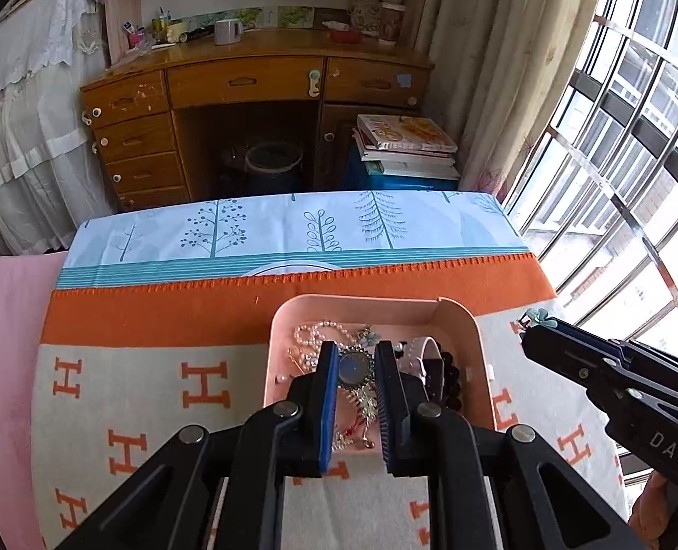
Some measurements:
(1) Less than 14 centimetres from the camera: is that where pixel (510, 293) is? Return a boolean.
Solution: False
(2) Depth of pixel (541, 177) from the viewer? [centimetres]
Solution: Approximately 76.5 centimetres.
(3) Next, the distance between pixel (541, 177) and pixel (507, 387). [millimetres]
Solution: The distance is about 798 millimetres.
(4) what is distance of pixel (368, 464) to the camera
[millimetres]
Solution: 215 millimetres from the camera.
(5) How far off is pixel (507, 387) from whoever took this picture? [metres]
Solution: Roughly 0.261 metres.
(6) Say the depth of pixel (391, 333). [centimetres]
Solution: 28.6 centimetres or so.
